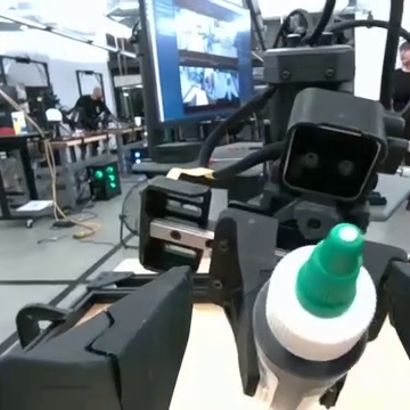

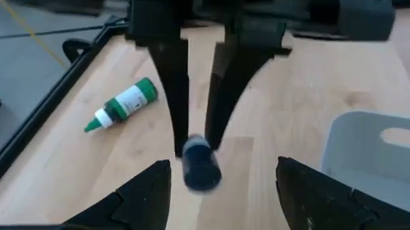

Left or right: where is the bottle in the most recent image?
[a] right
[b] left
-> [b]
